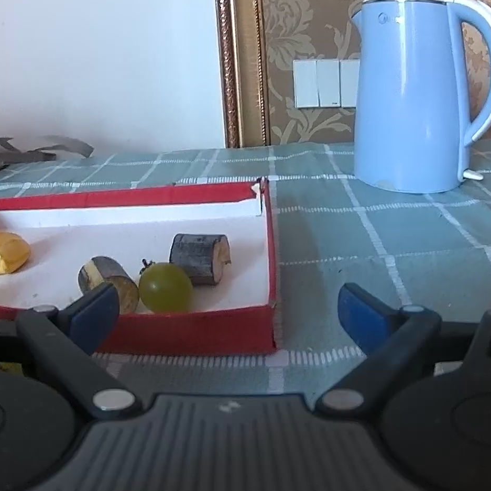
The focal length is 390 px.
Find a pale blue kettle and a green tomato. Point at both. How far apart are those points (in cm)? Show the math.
Pale blue kettle: pixel (416, 131), depth ~ 40.9 cm
Green tomato: pixel (166, 290), depth ~ 23.2 cm
Difference across the image ~ 28.7 cm
Depth difference = 40.9 - 23.2 = 17.7 cm
Total distance = sqrt(difference across the image**2 + depth difference**2) = sqrt(28.7**2 + 17.7**2) = 33.7 cm
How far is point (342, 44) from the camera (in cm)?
67.7
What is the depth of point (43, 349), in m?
0.070
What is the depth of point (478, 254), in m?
0.276
